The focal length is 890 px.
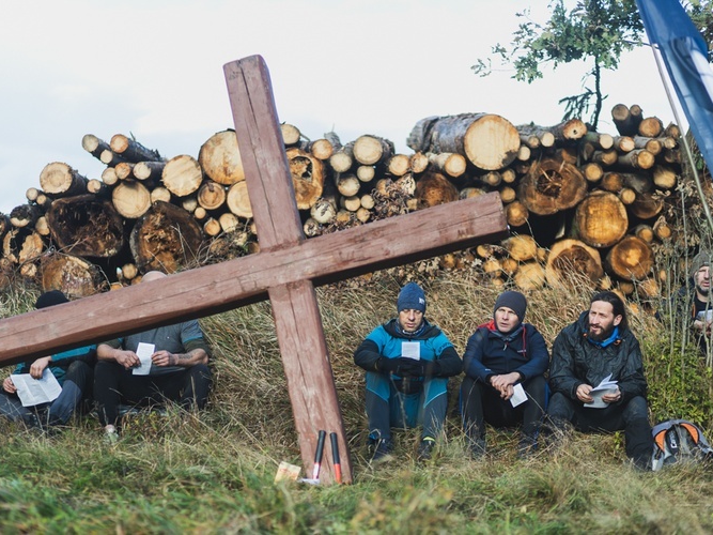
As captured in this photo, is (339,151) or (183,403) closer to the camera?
(183,403)

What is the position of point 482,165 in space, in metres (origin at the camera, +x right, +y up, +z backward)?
(1.19, 0.97, -8.47)

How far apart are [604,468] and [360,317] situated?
2960mm

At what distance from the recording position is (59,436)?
5672 mm

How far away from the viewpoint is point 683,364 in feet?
20.3

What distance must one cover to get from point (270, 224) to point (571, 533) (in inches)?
77.0

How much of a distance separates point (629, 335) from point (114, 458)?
336 cm

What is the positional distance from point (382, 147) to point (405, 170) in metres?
0.32

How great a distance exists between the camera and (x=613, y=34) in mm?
10037

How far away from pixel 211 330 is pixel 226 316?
27 cm

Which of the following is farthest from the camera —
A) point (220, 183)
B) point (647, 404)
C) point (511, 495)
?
point (220, 183)

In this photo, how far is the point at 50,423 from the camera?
5.90 metres

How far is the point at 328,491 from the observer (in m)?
3.92

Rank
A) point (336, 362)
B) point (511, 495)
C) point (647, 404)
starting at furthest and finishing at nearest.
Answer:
1. point (336, 362)
2. point (647, 404)
3. point (511, 495)

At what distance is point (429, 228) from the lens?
418 cm

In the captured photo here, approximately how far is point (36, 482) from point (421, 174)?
537 cm

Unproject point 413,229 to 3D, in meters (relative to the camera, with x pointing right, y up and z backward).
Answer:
(0.27, 0.18, -4.20)

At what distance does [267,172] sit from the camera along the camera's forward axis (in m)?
4.38

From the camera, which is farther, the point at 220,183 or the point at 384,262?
the point at 220,183

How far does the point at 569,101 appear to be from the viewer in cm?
1115

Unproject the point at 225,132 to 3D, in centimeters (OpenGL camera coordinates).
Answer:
(-126, 129, -853)

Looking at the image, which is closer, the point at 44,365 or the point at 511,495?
the point at 511,495

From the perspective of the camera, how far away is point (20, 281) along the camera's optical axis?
29.4 ft
